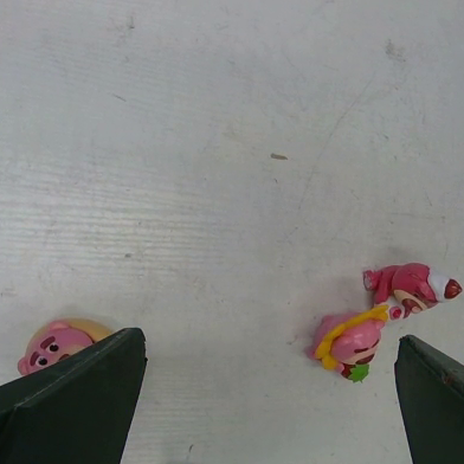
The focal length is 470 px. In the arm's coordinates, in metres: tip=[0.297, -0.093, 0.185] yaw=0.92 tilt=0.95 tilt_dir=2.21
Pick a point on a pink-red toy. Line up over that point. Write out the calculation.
Pink-red toy: at (408, 289)
Spot straight below the gripper: (187, 317)
Offset right in the picture ≈ 0.140 m
Offset up in the picture ≈ 0.020 m
Picture right, in the arm's axes = (cos(yaw), sin(yaw)) = (cos(0.92), sin(0.92)) = (0.606, 0.796)
Picture up, in the arm's axes = (-sin(yaw), cos(yaw)) = (-0.796, 0.606)
Move = offset right × picture right + offset up × picture up = 0.140 × (0.606, 0.796) + 0.020 × (-0.796, 0.606) = (0.069, 0.124) m
New position = tip + move = (0.297, -0.093) + (0.069, 0.124) = (0.366, 0.031) m
Distance to move = √(0.069² + 0.124²) = 0.142 m
Lined up to begin with (within 0.02 m)? 0.142 ≥ 0.02, so no
